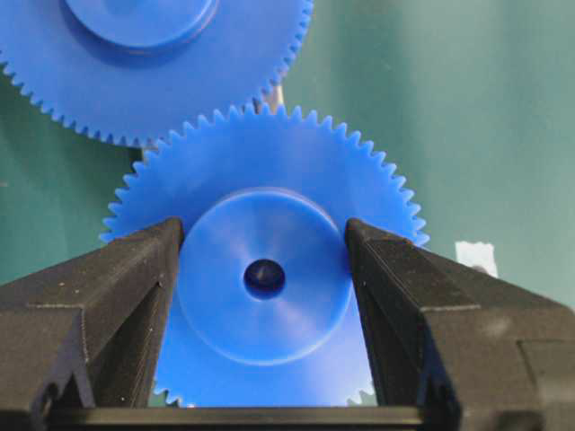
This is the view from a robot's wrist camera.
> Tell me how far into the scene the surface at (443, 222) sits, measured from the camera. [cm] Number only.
21.6
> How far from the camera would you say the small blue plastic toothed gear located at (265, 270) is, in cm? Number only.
15.7
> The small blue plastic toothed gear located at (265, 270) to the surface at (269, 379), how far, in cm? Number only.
3.3
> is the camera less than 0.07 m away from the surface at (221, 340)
No
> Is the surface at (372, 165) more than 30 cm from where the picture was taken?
No
